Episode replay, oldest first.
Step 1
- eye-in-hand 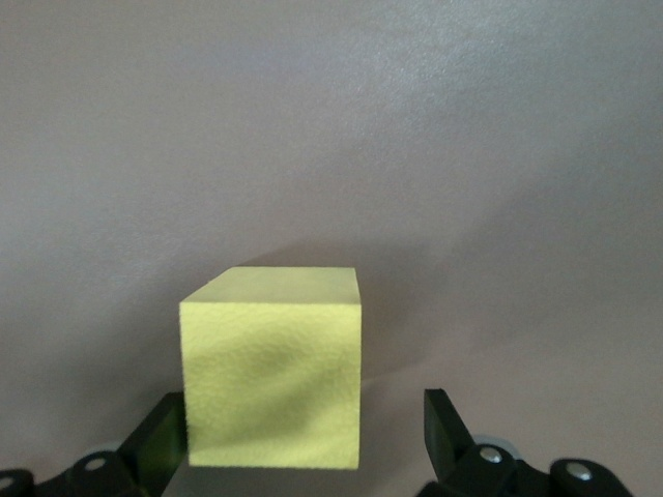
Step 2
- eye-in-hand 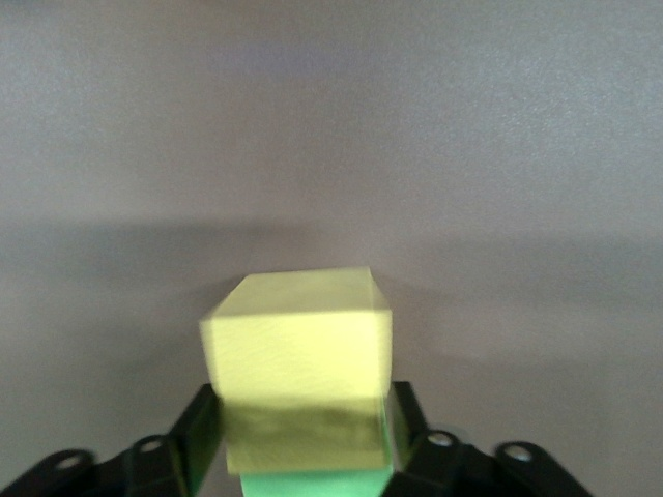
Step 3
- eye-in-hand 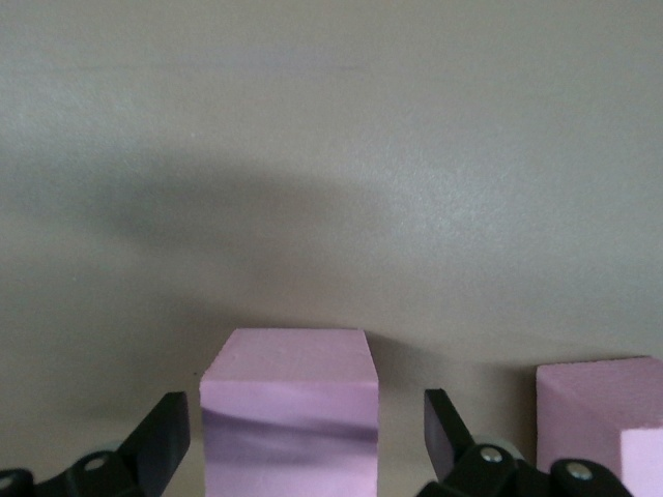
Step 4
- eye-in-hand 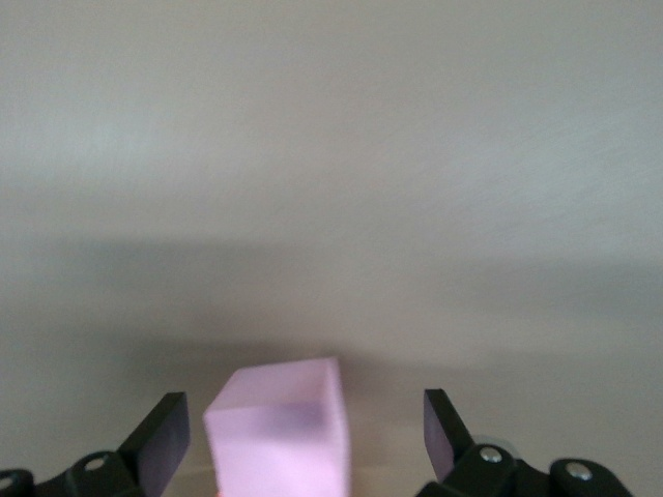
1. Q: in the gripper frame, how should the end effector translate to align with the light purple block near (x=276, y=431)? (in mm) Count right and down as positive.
-13, 17
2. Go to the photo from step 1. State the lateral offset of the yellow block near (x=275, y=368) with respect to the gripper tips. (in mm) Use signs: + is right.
-7
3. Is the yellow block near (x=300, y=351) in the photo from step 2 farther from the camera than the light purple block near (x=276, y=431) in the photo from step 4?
No.
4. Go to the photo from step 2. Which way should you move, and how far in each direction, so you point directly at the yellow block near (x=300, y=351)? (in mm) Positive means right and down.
0, -30
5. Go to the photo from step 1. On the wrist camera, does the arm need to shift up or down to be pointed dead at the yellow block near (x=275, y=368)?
up
